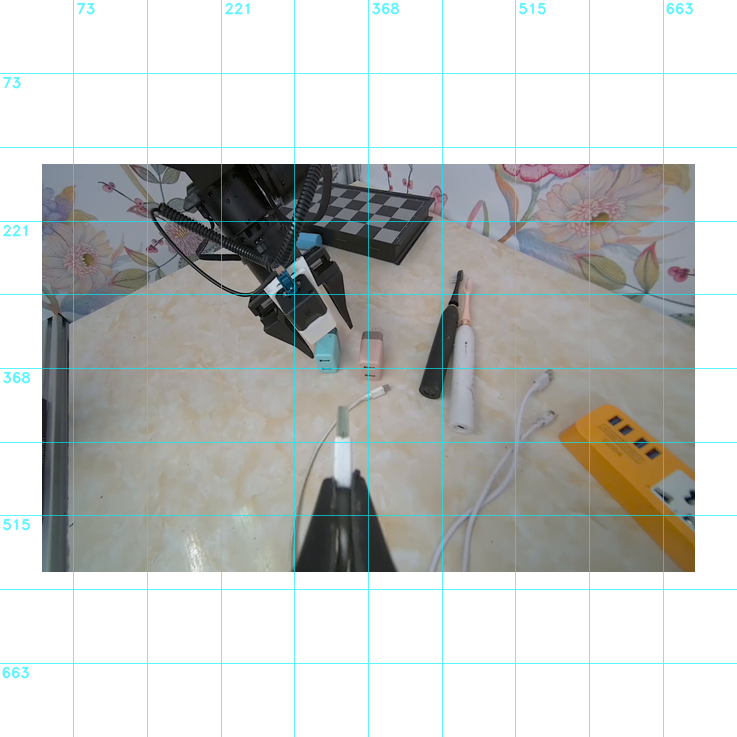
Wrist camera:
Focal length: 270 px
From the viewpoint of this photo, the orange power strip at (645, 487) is 9.9 inches away.
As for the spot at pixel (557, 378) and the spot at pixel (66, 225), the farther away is the spot at pixel (66, 225).
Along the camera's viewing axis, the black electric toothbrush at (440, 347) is 13.6 inches out.
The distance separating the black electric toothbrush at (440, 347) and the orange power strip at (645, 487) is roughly 7.9 inches.
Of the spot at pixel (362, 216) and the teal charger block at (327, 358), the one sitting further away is the spot at pixel (362, 216).
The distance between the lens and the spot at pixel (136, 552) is 10.1 inches.
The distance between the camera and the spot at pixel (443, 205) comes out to 21.8 inches.
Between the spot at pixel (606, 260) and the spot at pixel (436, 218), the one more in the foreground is the spot at pixel (606, 260).
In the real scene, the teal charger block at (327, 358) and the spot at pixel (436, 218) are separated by 15.4 inches, point to point.
